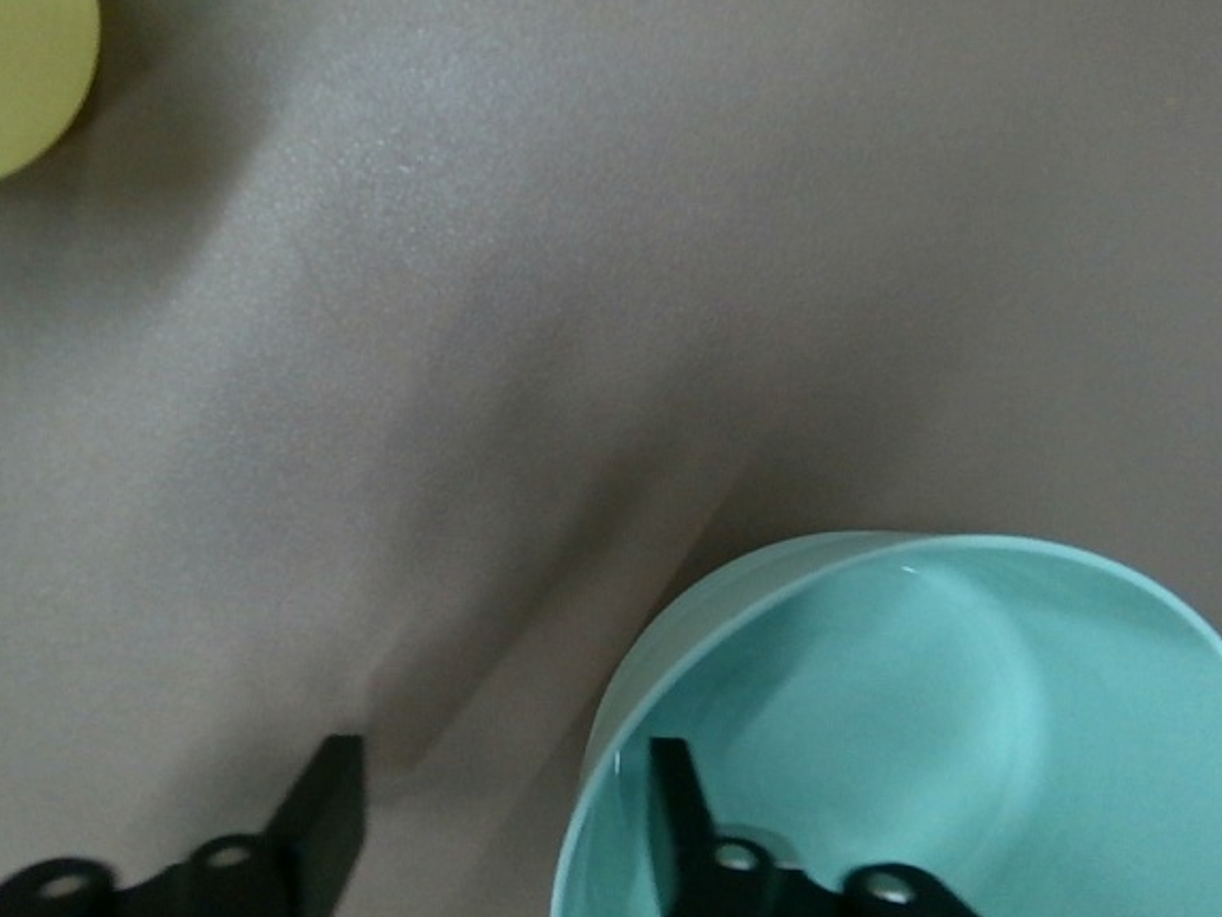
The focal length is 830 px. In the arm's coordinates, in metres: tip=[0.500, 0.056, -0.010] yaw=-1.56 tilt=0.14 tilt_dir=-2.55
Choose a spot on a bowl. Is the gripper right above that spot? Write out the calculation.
Bowl: pixel (979, 736)
Where the gripper would land: (505, 777)
Error right in the image ≈ 0.098 m
Error up in the image ≈ 0.002 m
Image right, in the arm's axes = (cos(yaw), sin(yaw)) = (cos(-1.56), sin(-1.56)) = (0.011, -1.000)
Image up, in the arm's axes = (-sin(yaw), cos(yaw)) = (1.000, 0.011)
Move = error right × image right + error up × image up = 0.098 × (0.011, -1.000) + 0.002 × (1.000, 0.011) = (0.003, -0.098) m
Goal = tip + move = (0.500, 0.056) + (0.003, -0.098) = (0.503, -0.042) m
Length of the move = √(0.003² + (-0.098)²) = 0.098 m
Lined up (within 0.02 m)? 0.098 ≥ 0.02, so no
